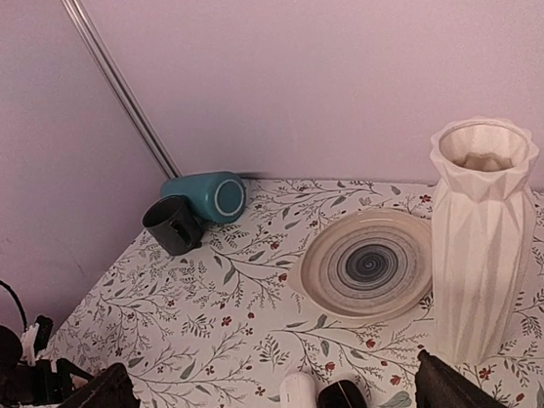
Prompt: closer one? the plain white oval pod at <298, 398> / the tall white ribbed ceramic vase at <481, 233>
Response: The tall white ribbed ceramic vase

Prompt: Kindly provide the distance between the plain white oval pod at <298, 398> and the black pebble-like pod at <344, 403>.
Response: Approx. 4.9 cm

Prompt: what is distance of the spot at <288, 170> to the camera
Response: Approx. 67.5 cm

